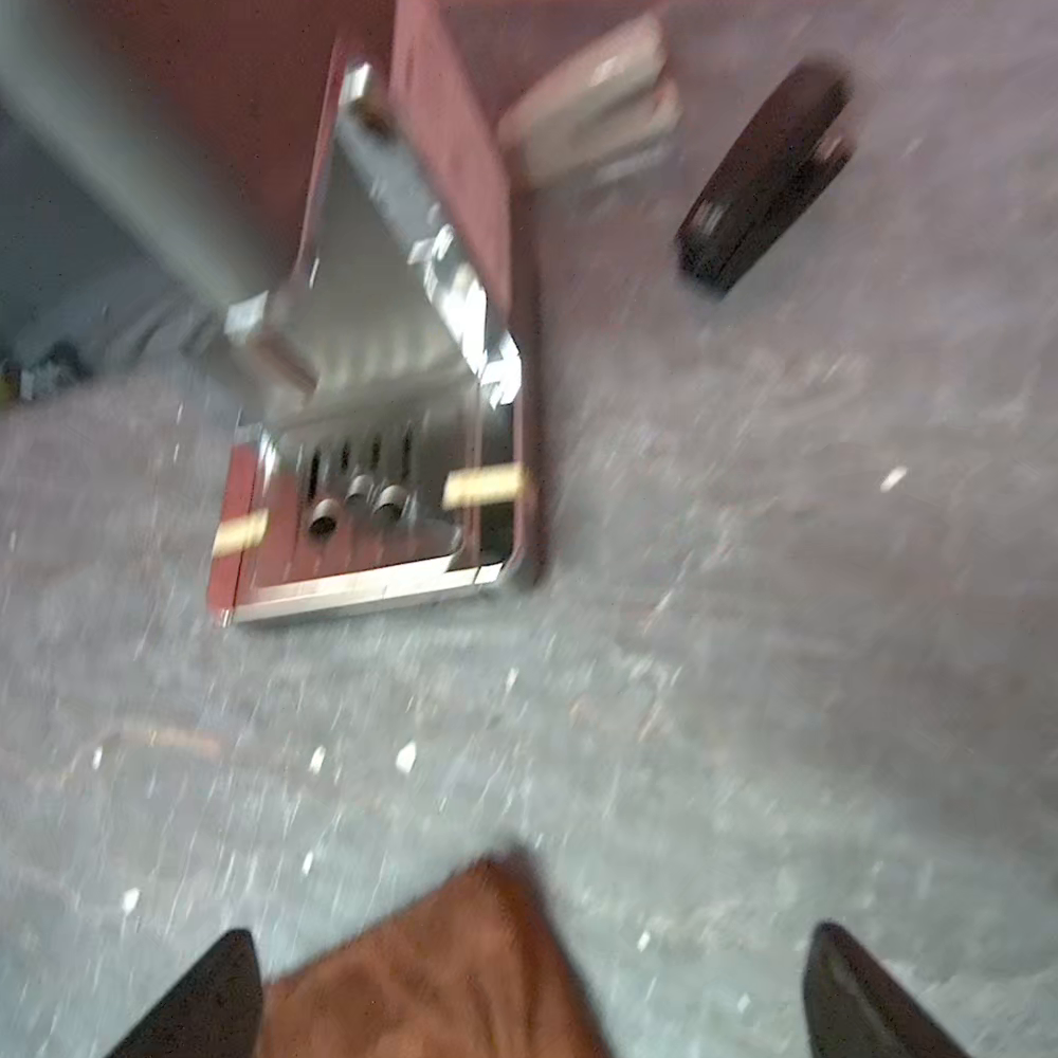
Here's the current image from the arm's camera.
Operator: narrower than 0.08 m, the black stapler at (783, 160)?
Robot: Yes
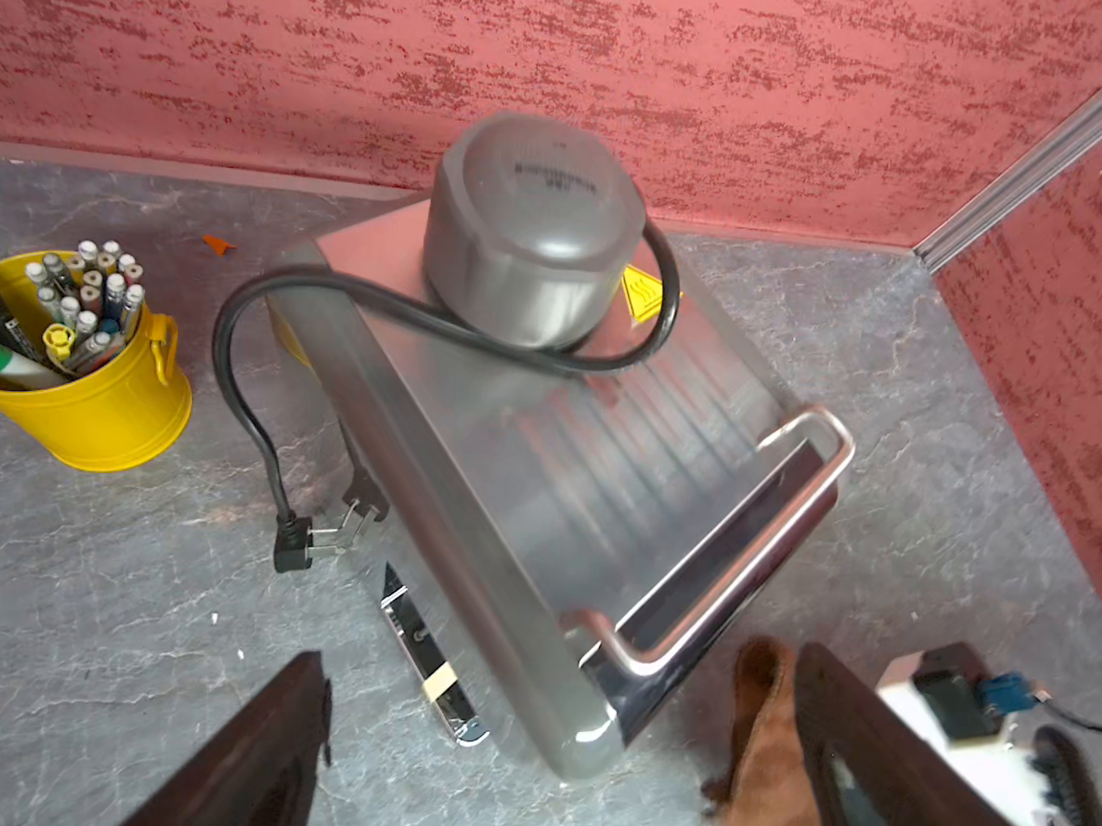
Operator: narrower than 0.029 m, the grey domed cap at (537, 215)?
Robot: No
